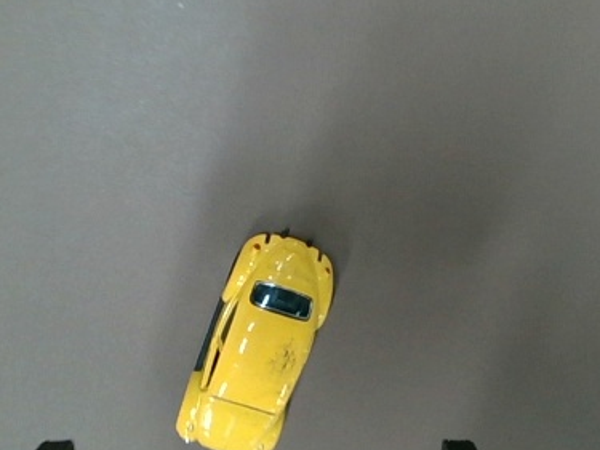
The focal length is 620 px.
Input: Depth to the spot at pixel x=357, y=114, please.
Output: 269 mm
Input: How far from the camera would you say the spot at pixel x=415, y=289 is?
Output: 291 mm
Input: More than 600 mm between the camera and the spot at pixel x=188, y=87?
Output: no
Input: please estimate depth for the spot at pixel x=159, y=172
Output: 270 mm
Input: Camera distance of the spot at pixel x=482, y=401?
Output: 308 mm
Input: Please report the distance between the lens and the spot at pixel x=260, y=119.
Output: 267 mm
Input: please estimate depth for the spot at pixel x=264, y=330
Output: 255 mm
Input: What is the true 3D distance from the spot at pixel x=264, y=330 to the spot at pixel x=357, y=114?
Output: 100 mm
